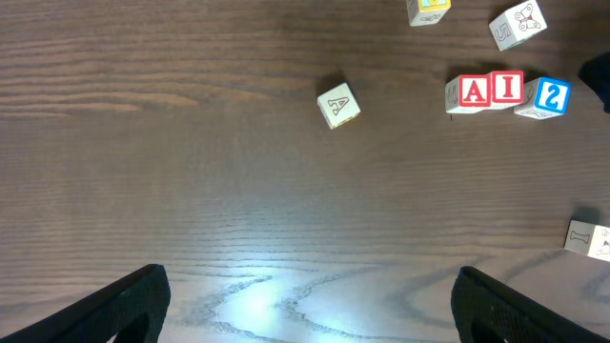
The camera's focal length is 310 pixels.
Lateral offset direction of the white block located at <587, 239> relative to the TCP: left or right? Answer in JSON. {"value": "right"}
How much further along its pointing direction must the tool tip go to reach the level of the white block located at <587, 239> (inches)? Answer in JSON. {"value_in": 6.3}
